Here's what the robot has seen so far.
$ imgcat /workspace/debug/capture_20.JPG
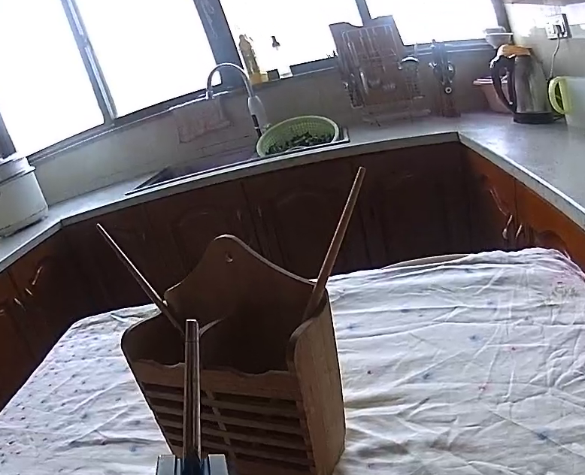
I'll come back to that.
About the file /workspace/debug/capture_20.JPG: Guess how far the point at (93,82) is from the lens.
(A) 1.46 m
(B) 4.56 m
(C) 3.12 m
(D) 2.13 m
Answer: (D)
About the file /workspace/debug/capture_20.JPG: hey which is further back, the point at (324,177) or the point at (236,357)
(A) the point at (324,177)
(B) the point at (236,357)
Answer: (A)
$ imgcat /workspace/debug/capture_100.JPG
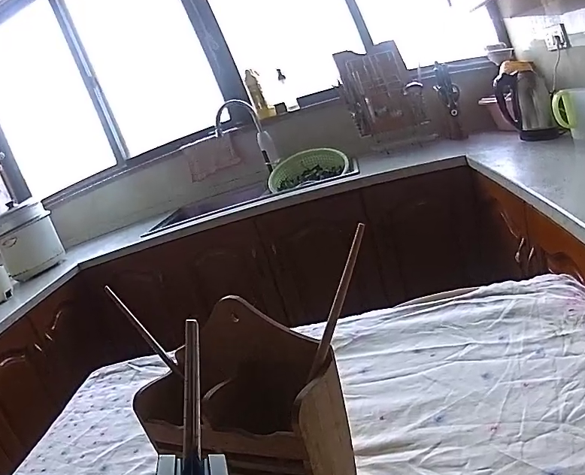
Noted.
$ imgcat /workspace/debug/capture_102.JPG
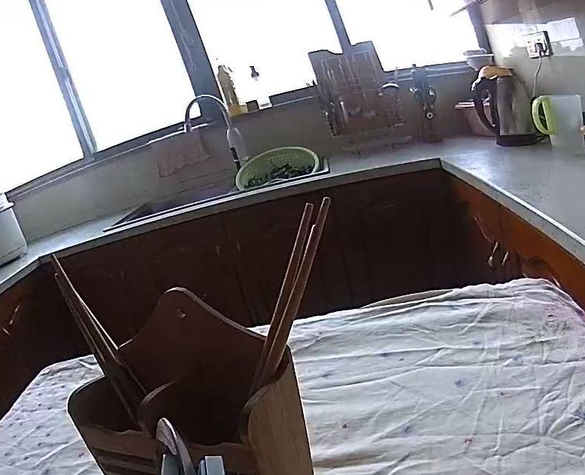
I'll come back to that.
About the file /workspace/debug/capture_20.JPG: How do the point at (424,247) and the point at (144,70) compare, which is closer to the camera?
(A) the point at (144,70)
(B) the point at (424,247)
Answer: (B)
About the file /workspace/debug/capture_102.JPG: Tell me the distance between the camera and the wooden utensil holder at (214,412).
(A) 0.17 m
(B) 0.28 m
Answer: (B)
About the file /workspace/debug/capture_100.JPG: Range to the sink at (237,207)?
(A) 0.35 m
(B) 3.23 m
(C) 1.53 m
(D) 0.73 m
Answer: (C)
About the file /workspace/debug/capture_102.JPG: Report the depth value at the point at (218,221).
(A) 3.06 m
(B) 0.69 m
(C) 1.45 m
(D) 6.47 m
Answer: (C)
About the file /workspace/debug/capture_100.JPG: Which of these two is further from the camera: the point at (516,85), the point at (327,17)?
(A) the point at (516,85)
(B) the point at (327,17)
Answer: (B)
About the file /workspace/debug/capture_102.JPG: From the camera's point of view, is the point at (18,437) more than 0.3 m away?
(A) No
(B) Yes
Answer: (B)
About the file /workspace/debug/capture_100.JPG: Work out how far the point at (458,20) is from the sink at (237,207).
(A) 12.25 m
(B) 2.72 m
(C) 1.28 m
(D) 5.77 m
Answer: (C)
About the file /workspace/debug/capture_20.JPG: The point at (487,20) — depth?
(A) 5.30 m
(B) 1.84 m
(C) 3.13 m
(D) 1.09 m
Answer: (B)
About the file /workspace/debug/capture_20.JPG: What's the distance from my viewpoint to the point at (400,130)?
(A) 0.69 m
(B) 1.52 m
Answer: (B)
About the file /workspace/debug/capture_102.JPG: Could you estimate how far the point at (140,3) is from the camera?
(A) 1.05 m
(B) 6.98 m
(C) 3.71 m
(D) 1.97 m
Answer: (D)
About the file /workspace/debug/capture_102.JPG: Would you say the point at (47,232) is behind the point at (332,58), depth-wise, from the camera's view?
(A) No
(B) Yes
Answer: (B)
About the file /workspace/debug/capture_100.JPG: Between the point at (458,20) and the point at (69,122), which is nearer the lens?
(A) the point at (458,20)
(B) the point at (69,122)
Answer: (A)
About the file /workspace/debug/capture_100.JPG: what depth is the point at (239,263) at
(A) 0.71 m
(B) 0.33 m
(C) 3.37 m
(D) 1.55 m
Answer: (D)
